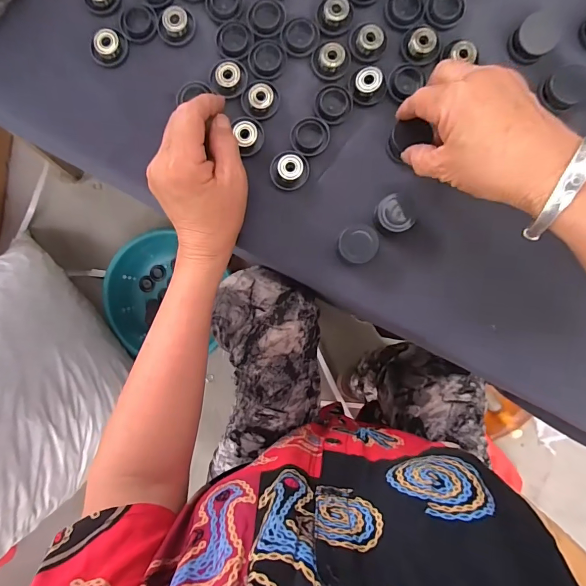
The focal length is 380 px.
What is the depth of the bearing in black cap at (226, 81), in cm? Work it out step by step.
Endpoints: (228, 59), (228, 98)
Actual span ≈ 3.4 cm
Span in the image = 98 - 59 = 39 px
Distance = focal length · actual span / span in the image = 380 · 3.4 / 39 = 33.1 cm
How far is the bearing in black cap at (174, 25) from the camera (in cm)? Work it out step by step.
Endpoints: (176, 5), (176, 45)
Actual span ≈ 3.6 cm
Span in the image = 45 - 5 = 40 px
Distance = focal length · actual span / span in the image = 380 · 3.6 / 40 = 34.2 cm
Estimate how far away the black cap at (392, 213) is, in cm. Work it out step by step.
Endpoints: (374, 217), (415, 217)
Actual span ≈ 3.5 cm
Span in the image = 415 - 374 = 41 px
Distance = focal length · actual span / span in the image = 380 · 3.5 / 41 = 32.4 cm
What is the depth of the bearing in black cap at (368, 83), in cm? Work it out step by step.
Endpoints: (368, 65), (368, 105)
Actual span ≈ 3.5 cm
Span in the image = 105 - 65 = 40 px
Distance = focal length · actual span / span in the image = 380 · 3.5 / 40 = 33.2 cm
